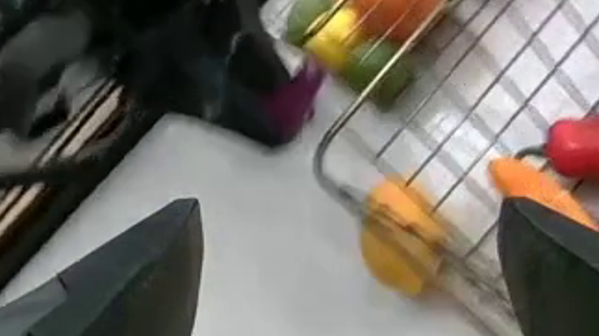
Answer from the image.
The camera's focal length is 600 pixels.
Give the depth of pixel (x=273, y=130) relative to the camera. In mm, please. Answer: 299
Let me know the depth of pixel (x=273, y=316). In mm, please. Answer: 452
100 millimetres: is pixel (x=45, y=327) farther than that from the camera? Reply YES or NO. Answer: NO
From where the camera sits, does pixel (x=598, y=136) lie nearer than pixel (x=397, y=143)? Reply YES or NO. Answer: YES
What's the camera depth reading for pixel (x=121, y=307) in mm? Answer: 71
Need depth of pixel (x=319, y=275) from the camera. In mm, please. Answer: 445
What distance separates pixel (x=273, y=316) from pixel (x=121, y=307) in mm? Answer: 392
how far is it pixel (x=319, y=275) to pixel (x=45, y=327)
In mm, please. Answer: 388
